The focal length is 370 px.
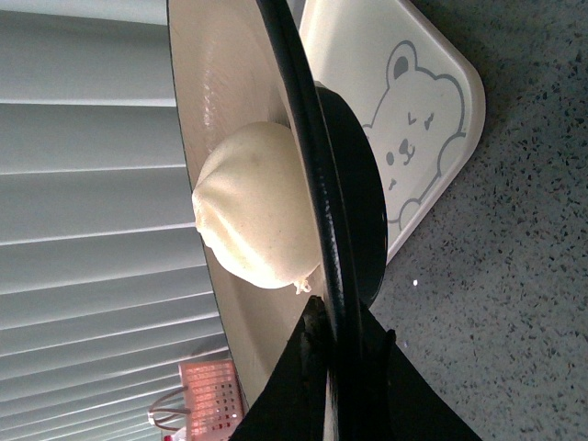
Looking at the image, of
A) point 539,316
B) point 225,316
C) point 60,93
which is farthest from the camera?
point 60,93

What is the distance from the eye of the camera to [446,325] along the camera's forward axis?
0.22 meters

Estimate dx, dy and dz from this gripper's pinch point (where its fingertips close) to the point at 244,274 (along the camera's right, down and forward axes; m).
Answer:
(-0.026, -0.005, 0.033)

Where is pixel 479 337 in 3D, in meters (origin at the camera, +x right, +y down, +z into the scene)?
(0.100, 0.061, 0.196)

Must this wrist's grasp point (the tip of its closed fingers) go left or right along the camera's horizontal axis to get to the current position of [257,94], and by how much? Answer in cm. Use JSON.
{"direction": "left", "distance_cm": 2.5}

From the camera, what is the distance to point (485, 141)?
0.18m

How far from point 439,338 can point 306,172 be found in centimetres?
20.1

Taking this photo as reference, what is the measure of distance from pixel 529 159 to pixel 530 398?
4.34 inches

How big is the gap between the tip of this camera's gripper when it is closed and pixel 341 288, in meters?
0.03

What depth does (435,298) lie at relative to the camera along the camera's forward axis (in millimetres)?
228

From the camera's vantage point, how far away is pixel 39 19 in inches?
15.69

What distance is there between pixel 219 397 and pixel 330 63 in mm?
1043

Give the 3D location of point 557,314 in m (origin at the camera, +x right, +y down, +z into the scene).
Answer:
(0.112, 0.038, 0.154)

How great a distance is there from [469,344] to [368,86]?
19.1 cm

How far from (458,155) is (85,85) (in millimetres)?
437

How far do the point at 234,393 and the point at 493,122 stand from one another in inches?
44.59

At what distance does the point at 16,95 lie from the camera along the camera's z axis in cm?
41.6

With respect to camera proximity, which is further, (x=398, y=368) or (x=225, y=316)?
(x=225, y=316)

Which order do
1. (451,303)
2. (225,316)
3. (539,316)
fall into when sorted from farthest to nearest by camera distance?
(225,316) > (451,303) > (539,316)

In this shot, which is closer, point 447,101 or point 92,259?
point 447,101

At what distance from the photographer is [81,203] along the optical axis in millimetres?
608

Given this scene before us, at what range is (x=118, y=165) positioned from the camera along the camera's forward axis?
1.755 feet

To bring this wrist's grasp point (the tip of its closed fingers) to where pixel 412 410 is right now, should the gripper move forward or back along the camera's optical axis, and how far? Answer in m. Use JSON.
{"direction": "back", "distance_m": 0.039}

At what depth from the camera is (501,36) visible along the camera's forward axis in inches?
6.71

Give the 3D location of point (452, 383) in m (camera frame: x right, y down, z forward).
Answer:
(0.095, 0.096, 0.219)

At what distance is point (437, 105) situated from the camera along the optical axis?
207mm

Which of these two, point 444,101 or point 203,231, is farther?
point 444,101
